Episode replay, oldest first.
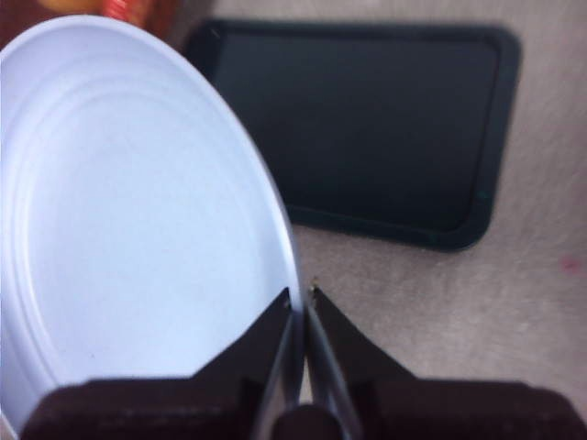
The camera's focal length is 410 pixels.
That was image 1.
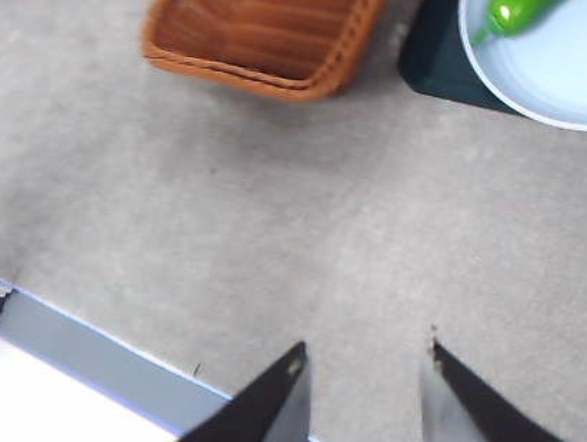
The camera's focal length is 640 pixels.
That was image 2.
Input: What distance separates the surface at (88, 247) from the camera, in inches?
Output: 22.9
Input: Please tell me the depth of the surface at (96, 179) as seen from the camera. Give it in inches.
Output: 23.8
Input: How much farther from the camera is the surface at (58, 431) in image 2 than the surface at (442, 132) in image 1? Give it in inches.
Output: 10.4
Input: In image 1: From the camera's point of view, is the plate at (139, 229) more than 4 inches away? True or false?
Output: true
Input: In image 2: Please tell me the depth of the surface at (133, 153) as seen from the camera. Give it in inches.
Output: 23.2
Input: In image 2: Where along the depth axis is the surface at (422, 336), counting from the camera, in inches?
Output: 16.0
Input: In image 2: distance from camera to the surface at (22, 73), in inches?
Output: 27.8
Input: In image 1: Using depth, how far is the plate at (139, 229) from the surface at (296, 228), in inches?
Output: 5.8
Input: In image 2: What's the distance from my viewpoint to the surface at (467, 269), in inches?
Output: 15.9
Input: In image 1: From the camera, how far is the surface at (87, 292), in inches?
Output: 7.5
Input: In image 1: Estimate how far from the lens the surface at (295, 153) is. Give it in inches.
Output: 12.4
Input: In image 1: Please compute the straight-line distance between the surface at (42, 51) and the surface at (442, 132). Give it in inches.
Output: 9.1
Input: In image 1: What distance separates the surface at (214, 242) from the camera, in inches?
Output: 6.1
